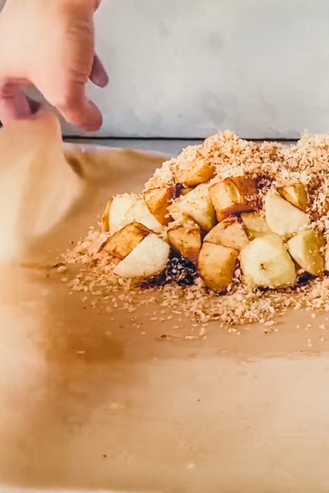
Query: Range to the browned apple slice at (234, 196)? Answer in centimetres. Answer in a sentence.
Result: The distance from the camera to the browned apple slice at (234, 196) is 50.7 centimetres.
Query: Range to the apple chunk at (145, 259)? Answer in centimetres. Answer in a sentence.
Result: The distance from the camera to the apple chunk at (145, 259) is 50.5 centimetres.
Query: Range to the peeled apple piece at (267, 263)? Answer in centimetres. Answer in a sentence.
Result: The distance from the camera to the peeled apple piece at (267, 263) is 49.1 centimetres.
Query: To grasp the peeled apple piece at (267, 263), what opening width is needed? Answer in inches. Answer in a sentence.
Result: To fit around the peeled apple piece at (267, 263), the fingers should spread 1.0 inches.
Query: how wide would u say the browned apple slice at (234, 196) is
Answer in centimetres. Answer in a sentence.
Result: The estimated width of the browned apple slice at (234, 196) is 2.4 centimetres.
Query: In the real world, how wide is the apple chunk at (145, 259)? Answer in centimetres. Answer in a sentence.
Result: In reality, the apple chunk at (145, 259) is 1.7 centimetres wide.
